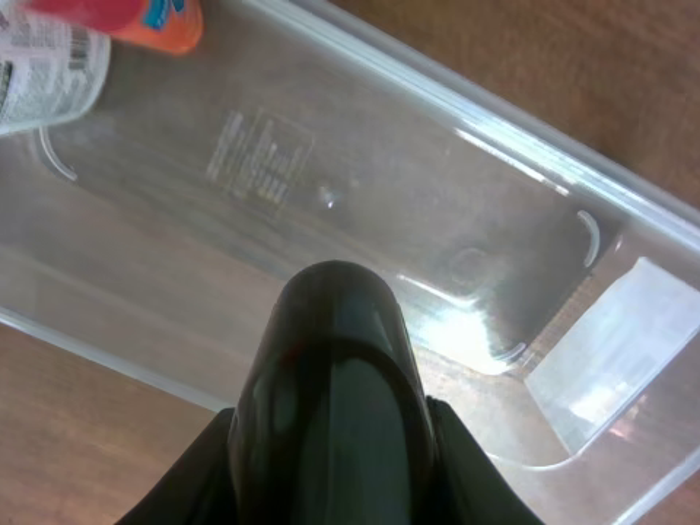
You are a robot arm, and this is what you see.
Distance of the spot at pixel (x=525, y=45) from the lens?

Roughly 21.9 centimetres.

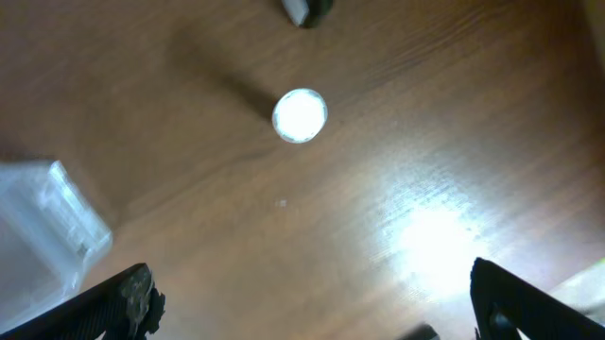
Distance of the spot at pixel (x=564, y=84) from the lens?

Roughly 38.7 centimetres.

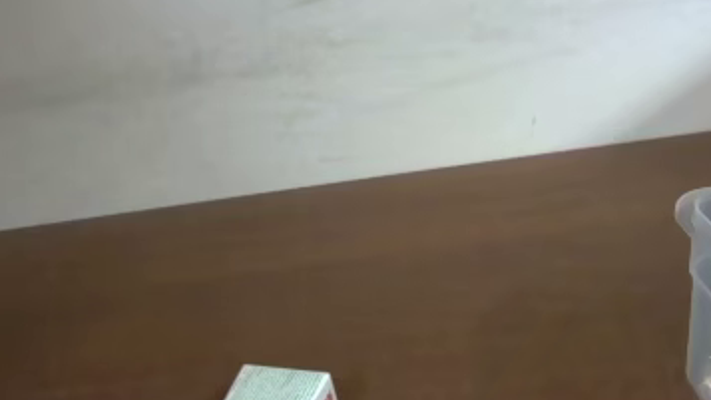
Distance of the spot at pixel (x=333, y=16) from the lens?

Roughly 57.4 centimetres.

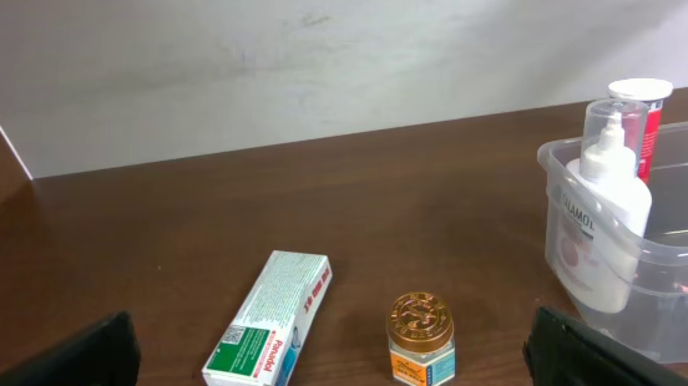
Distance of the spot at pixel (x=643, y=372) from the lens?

Roughly 6.5 centimetres.

